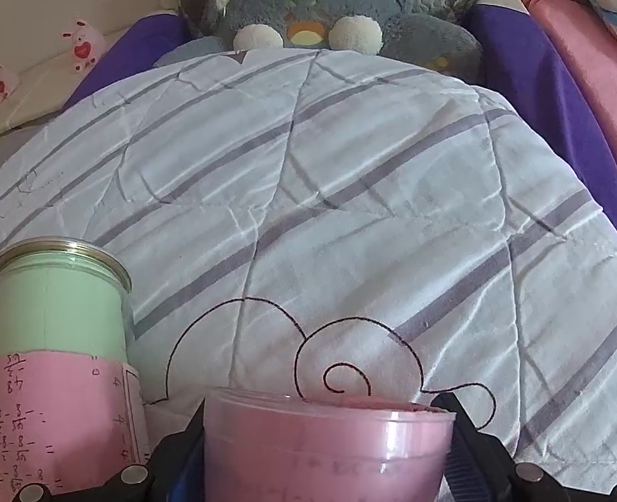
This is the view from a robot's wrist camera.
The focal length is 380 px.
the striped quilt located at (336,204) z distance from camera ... 16.9 centimeters.
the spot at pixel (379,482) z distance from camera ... 6.4 centimeters.
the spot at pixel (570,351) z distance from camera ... 12.0 centimeters.
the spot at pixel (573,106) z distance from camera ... 39.4 centimeters.
